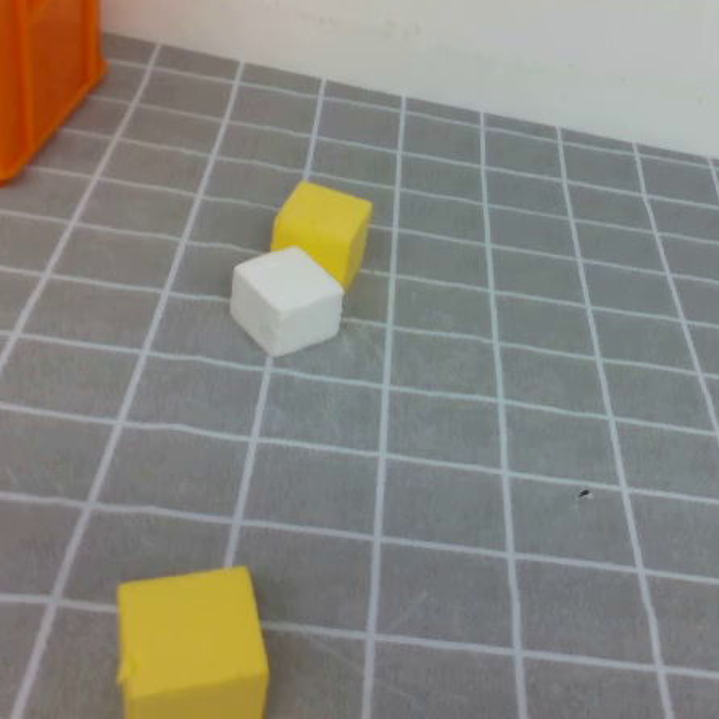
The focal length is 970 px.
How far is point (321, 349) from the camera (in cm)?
41.7
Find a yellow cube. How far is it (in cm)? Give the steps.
Pixel: (191, 647)
Opposite edges: (120, 643), (263, 643)
Size in pixels = 263 - 120 = 143 px
Actual size: about 3.7 cm
Distance from the camera = focal length * actual size / size in pixels = 970 * 3.7 / 143 = 25.1 cm
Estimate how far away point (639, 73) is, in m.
0.613
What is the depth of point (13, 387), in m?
0.364
